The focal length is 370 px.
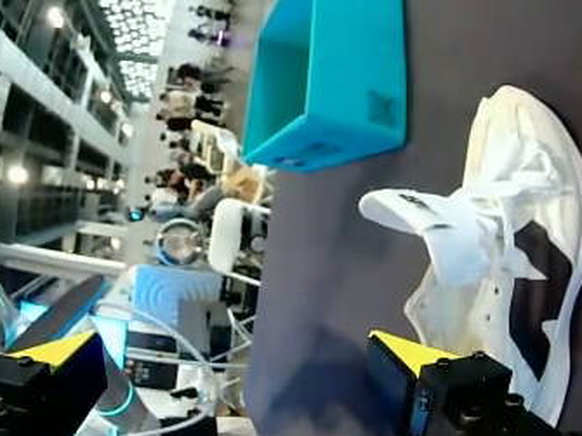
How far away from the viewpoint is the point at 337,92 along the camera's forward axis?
1.351ft

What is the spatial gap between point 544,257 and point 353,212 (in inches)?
14.91

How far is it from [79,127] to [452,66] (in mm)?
8335

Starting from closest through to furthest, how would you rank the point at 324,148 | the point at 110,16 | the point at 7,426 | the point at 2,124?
1. the point at 7,426
2. the point at 324,148
3. the point at 2,124
4. the point at 110,16

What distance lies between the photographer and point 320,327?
609 millimetres

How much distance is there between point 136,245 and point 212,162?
423.4 cm

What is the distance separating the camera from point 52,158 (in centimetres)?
659.1

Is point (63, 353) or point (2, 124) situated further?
point (2, 124)

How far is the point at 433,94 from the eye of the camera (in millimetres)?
399

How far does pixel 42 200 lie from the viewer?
652.4 cm

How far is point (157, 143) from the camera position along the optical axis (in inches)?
280.64

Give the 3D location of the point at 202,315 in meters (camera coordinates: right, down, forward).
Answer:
(-0.717, 0.813, 2.895)

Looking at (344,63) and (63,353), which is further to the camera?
(344,63)

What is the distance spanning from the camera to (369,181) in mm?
528

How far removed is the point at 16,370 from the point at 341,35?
1.508 feet

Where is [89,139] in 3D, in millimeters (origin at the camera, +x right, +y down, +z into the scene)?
(-4399, -1726, 7049)

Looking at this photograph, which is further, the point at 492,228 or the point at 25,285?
the point at 25,285

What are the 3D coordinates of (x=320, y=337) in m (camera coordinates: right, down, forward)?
(0.054, 0.204, 0.604)

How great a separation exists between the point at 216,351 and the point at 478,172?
278.1cm

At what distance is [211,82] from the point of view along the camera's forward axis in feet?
22.32

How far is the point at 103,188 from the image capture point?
722.4 centimetres

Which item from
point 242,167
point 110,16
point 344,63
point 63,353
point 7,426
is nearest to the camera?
point 7,426

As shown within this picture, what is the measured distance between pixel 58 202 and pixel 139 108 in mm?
2782
